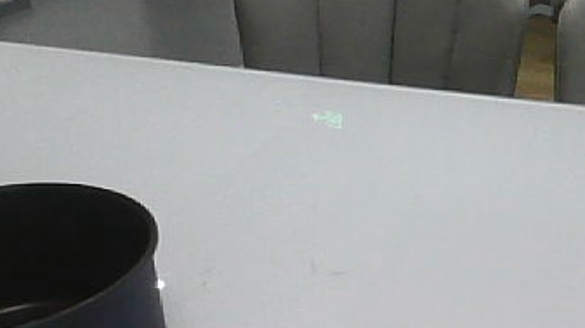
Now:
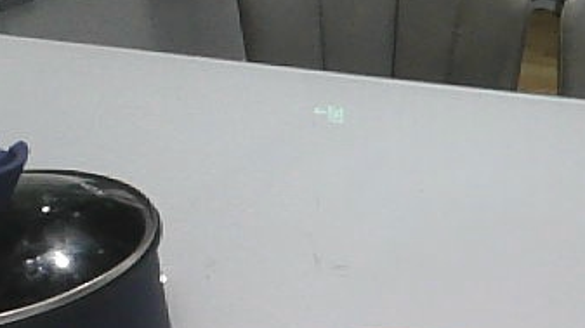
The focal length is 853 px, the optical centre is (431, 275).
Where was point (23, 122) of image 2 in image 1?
[21, 130]
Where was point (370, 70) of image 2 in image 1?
[368, 76]
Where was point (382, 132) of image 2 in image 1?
[380, 138]
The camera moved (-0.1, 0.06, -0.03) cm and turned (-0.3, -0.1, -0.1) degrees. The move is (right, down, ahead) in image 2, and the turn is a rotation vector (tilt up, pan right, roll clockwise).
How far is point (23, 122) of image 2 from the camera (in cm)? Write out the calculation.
Same point in image 1: (21, 130)
Lens distortion: small
Corrected for the turn = (21, 130) rotated by (0.3, 0.1, 0.1) degrees = (23, 125)
Shift in y = 125 − 122 = 3 px, too small to triangulate
Depth by eye ≈ 82.7 cm
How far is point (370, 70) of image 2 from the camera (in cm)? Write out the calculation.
Same point in image 1: (368, 76)
Lens distortion: small
Corrected for the turn = (368, 76) rotated by (0.3, 0.1, 0.1) degrees = (370, 71)
Shift in y = 71 − 70 = 1 px, too small to triangulate
Depth by eye ≈ 146.7 cm
